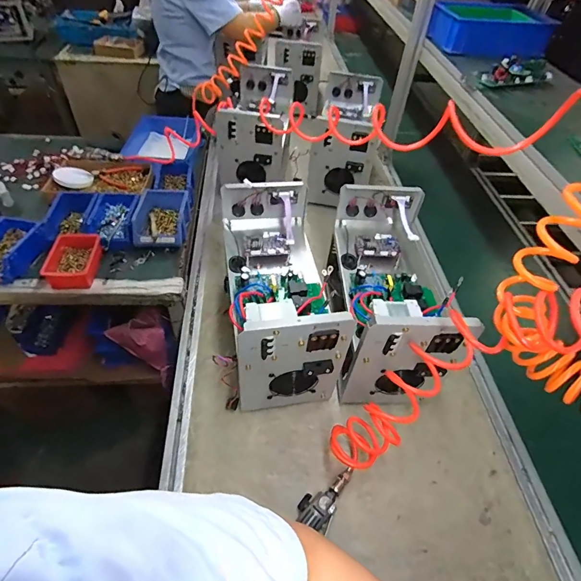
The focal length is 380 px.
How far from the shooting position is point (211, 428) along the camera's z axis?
2.345 feet

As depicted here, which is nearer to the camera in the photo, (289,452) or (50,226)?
(289,452)

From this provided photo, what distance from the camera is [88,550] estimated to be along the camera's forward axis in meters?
0.154

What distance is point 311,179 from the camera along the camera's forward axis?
3.717 ft

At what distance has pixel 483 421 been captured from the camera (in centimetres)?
76.9

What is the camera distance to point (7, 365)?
113.7 cm

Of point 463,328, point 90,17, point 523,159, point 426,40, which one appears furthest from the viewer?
point 90,17

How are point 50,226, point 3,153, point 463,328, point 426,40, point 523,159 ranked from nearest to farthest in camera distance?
point 463,328 → point 523,159 → point 50,226 → point 426,40 → point 3,153

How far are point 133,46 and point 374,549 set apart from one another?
91.80 inches

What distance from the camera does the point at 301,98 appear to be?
1.493m

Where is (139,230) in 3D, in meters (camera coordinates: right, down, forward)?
(-0.391, -0.156, 0.975)

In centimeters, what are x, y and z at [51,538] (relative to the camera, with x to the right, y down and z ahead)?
(-9.4, 9.8, 14.8)

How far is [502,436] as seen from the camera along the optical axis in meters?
0.747

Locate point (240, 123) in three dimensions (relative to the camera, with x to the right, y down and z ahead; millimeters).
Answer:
(-133, -446, 1005)

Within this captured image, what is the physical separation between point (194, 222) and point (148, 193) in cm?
14.9

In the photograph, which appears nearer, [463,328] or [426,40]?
[463,328]

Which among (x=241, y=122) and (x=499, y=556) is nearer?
(x=499, y=556)

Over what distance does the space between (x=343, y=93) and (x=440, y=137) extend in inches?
19.20

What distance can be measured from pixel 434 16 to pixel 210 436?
1275 mm

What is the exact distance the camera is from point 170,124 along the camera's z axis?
4.468 ft

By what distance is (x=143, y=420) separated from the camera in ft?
5.534

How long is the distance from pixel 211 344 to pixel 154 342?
0.836 feet

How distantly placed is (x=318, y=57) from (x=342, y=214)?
959 millimetres
